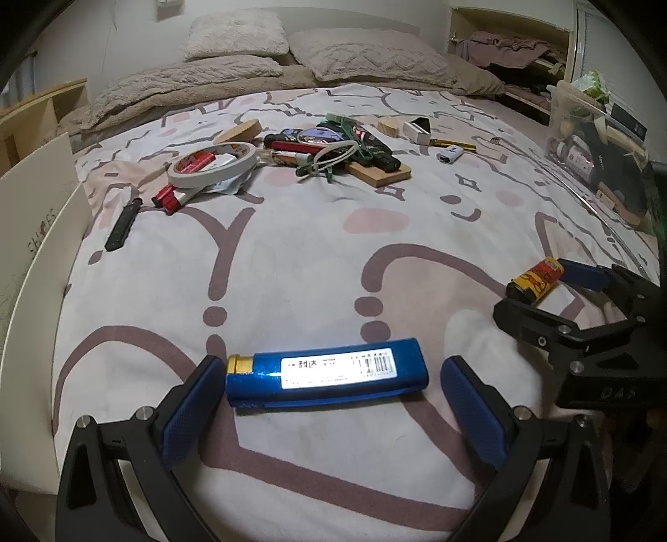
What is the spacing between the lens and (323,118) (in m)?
0.36

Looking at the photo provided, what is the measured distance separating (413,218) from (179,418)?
18.0cm

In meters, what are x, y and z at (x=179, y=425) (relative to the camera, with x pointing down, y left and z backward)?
(0.046, 0.049, -0.063)

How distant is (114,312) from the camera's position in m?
0.12

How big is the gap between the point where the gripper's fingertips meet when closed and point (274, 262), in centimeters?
5.9

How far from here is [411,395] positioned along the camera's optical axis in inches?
3.73

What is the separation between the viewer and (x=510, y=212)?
7.63 inches

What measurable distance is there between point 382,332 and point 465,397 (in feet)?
0.16

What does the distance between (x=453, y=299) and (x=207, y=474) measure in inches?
5.62

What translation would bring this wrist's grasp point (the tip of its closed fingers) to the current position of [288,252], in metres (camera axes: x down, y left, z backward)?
(-0.054, 0.025, -0.019)

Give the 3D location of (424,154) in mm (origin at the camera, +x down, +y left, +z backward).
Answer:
(-160, -115, -269)

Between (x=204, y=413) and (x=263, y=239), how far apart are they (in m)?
0.11

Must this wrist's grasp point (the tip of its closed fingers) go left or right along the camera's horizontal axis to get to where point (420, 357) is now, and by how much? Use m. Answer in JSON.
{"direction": "right", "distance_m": 0.036}

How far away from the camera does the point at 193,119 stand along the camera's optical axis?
40.6 centimetres

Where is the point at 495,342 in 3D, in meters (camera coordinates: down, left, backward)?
(0.029, -0.083, -0.108)

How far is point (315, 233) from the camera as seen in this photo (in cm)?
16.1

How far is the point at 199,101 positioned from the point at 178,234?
679mm

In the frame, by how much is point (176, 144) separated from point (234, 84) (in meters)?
0.43

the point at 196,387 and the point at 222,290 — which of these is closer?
the point at 196,387

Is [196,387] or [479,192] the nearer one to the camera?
[196,387]

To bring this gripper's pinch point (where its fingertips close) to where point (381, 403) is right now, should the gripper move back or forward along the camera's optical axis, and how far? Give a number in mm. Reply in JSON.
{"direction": "back", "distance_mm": 38}

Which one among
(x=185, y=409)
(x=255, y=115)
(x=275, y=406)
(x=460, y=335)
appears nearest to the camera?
(x=185, y=409)

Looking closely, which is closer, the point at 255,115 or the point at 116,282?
the point at 116,282

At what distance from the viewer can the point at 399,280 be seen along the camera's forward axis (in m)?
0.14

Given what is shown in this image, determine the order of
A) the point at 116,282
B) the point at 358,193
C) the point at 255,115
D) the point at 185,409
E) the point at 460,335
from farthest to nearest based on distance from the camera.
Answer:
1. the point at 255,115
2. the point at 358,193
3. the point at 116,282
4. the point at 460,335
5. the point at 185,409

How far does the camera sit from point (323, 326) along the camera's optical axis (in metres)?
0.12

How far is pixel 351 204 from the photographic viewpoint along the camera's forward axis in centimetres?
18.2
